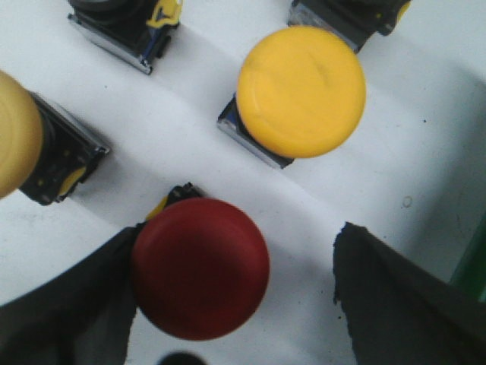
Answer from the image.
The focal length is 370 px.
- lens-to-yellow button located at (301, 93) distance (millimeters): 107
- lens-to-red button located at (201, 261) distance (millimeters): 100
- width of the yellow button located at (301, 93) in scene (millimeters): 38
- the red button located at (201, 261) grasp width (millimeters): 36
